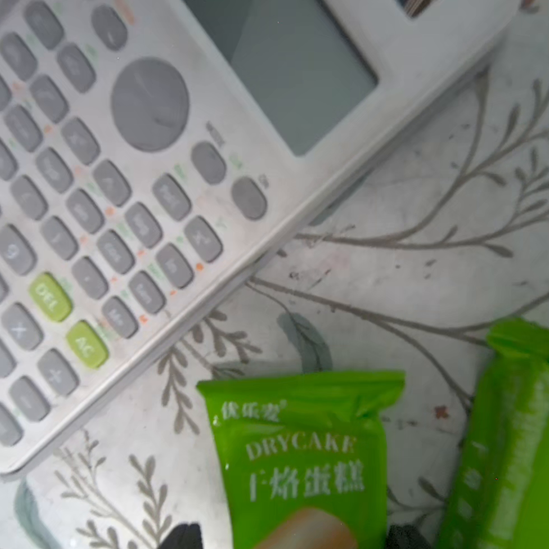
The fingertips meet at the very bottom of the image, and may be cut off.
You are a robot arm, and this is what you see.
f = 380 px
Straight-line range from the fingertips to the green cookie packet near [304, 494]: 0.5 in.
